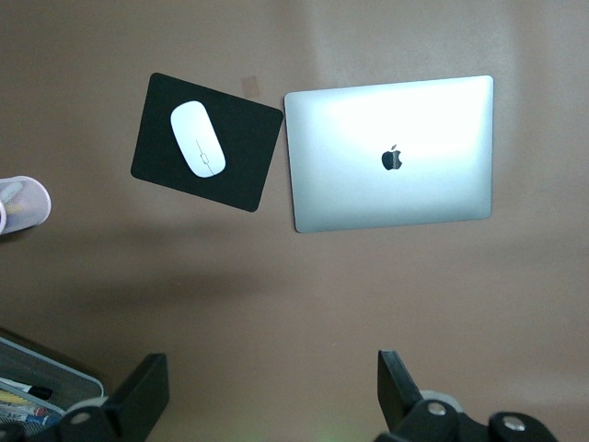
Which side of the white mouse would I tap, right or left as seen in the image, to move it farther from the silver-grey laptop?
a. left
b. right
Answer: b.
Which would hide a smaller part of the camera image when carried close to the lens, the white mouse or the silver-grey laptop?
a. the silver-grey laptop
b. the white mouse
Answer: b.
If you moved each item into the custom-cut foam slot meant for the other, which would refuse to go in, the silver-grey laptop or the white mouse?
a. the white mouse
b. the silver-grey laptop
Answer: b.
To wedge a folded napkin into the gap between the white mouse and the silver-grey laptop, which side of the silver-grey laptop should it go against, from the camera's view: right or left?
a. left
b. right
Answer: a.
